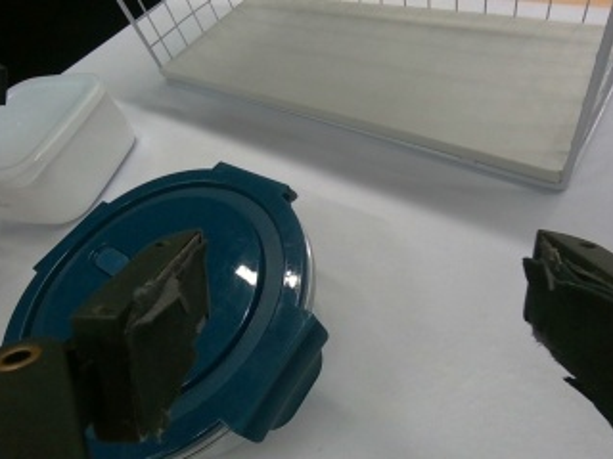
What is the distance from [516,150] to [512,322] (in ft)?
0.356

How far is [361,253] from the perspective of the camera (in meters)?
0.257

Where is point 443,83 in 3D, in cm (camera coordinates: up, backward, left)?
(10.9, -30.3, -10.2)

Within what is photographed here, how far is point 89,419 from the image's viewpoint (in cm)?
6.9

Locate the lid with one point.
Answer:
(213,249)

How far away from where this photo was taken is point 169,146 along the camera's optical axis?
0.377m

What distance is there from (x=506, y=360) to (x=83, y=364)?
7.49 inches

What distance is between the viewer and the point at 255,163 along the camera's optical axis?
333mm

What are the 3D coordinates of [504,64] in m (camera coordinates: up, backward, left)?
(0.122, -0.297, -0.146)

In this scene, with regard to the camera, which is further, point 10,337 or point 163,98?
point 163,98

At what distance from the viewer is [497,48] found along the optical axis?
30.9 cm

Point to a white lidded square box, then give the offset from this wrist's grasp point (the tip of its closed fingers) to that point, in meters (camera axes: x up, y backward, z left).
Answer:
[35,144], offset (0.068, -0.200, 0.211)

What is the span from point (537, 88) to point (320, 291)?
20.1 cm

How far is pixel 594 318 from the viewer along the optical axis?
7.0 centimetres

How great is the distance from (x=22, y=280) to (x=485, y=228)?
33.4 cm

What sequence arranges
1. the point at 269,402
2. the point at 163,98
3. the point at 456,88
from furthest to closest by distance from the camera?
the point at 163,98 > the point at 456,88 > the point at 269,402

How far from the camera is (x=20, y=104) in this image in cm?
35.7

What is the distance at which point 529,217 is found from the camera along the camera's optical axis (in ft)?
0.779

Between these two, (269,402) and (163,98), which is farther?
(163,98)
